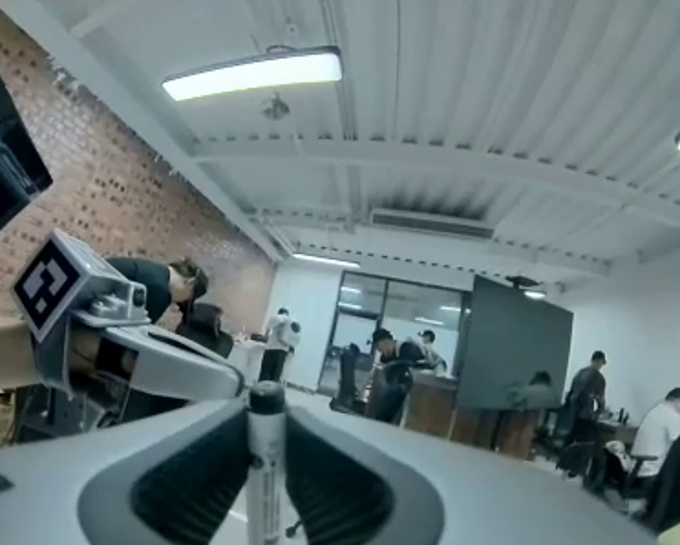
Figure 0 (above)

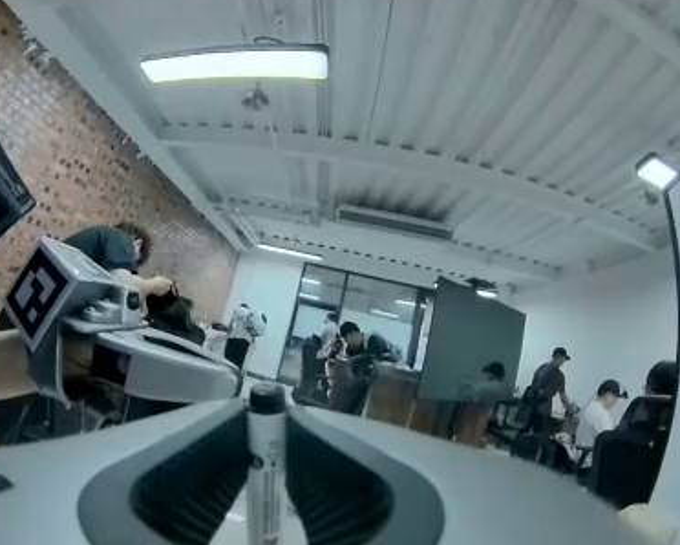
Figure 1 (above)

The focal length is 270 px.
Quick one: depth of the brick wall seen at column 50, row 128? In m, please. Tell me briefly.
Looks like 1.08 m.
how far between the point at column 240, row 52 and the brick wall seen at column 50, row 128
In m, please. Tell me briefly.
Just about 1.46 m.
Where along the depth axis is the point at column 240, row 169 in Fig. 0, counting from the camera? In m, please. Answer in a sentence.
The camera is 3.12 m from the point at column 240, row 169 in Fig. 0.
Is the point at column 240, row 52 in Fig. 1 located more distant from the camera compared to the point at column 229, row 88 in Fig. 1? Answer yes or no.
No
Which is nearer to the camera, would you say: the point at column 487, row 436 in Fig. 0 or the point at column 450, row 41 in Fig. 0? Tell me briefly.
Should be the point at column 450, row 41 in Fig. 0.
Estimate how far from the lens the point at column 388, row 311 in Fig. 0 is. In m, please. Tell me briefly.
About 4.85 m from the camera.
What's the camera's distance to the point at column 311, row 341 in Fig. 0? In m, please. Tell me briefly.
4.87 m.
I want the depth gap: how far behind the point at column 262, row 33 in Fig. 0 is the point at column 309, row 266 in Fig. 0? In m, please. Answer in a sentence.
The point at column 309, row 266 in Fig. 0 sits 3.57 m further back.
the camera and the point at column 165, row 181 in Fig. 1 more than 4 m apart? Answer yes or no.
No
